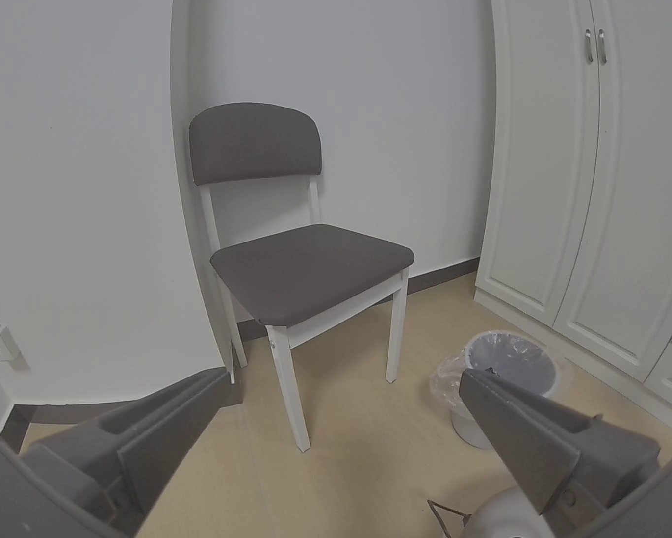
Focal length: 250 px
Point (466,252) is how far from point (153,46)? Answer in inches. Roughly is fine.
60
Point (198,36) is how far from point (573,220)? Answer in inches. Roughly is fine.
51
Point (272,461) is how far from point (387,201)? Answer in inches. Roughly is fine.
37
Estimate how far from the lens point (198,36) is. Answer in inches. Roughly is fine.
19
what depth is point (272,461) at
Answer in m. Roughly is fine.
0.54
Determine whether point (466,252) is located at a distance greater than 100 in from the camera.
no
